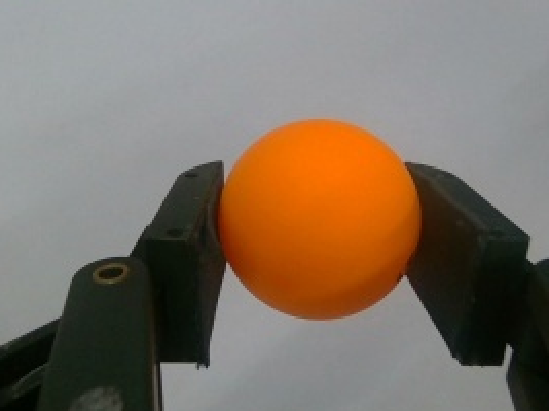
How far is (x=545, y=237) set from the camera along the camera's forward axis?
0.853ft

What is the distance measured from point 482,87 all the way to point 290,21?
0.461 ft

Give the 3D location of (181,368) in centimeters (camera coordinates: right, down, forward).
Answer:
(-4.2, 7.3, 20.2)

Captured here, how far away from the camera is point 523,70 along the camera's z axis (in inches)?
12.63

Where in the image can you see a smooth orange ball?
[319,220]

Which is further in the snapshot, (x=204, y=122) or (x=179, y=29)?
(x=179, y=29)

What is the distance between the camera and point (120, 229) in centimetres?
22.6

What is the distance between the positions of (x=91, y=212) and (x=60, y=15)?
0.147m

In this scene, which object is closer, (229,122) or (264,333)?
(264,333)

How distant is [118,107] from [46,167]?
0.053 m

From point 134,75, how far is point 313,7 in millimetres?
140

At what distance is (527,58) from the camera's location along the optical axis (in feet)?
1.071

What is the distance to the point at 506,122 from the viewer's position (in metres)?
0.296

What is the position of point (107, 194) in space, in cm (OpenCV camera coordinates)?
(-8.8, -0.6, 23.4)

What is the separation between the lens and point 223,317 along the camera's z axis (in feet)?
0.702

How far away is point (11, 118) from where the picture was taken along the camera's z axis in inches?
9.71

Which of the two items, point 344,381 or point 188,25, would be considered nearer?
point 344,381

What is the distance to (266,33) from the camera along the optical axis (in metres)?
0.302
